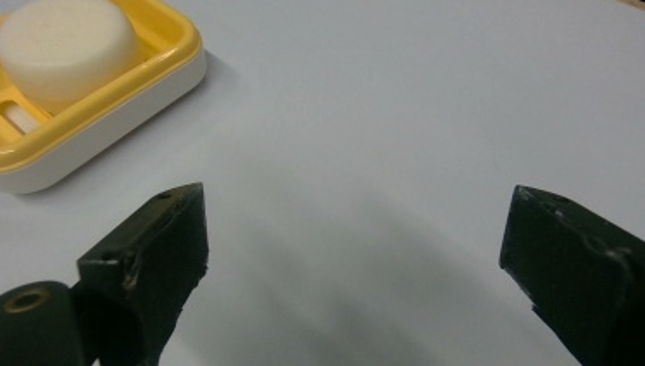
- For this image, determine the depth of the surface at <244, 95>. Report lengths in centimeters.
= 23.9
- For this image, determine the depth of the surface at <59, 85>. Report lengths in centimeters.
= 17.8
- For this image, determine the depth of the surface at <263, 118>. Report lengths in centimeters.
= 23.0
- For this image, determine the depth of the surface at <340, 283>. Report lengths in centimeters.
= 18.0
